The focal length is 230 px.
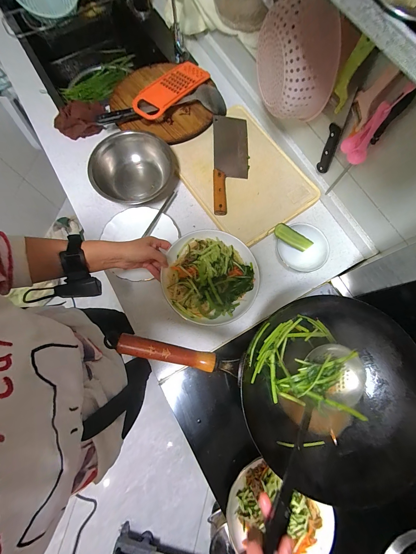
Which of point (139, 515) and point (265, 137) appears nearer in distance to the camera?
point (265, 137)

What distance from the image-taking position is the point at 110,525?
3.697ft

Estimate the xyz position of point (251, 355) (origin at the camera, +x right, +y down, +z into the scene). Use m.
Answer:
(0.078, 0.140, 0.420)

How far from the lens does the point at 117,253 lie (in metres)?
0.42

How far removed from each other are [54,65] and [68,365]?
152.3 cm

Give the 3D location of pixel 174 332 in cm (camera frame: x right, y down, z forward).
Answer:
(-7.7, 13.0, 54.6)

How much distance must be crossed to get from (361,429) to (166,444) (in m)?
1.09

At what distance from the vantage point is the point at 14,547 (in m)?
0.19

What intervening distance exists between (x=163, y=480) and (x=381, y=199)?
1.49m

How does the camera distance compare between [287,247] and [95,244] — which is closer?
[95,244]

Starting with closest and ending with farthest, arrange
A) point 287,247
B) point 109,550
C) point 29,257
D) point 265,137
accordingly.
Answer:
point 29,257, point 287,247, point 265,137, point 109,550

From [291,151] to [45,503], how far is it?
2.627 feet

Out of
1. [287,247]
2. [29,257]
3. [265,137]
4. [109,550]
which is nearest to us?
[29,257]

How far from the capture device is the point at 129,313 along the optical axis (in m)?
0.56

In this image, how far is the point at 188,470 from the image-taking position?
119.2cm

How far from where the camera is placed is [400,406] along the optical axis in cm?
42.7

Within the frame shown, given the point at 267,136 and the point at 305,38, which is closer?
the point at 305,38

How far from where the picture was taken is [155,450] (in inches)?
47.44

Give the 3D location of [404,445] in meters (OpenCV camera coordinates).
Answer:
(0.330, 0.284, 0.394)

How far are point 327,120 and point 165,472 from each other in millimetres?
1571

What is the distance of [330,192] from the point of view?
604 millimetres

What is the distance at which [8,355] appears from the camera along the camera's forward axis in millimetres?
229

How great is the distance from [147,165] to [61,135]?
0.29m
